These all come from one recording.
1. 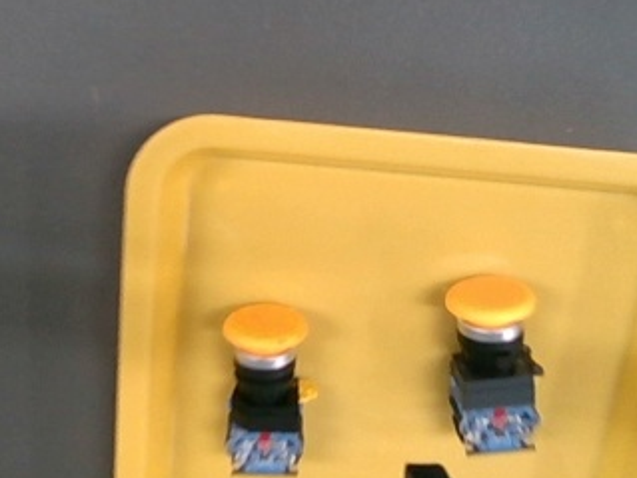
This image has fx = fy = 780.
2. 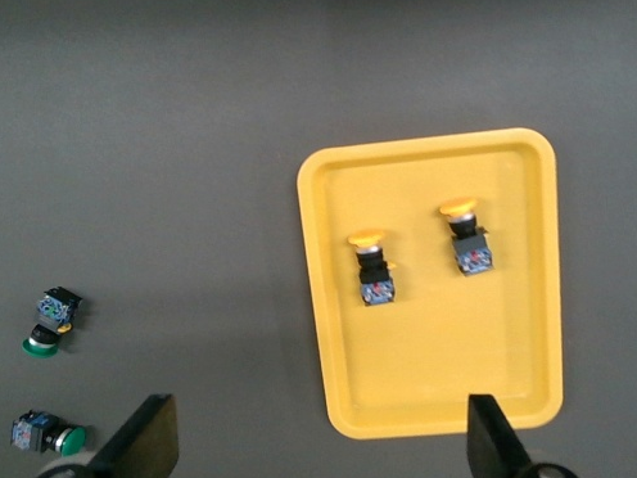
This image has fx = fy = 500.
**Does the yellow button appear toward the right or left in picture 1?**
right

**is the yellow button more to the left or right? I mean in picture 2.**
right

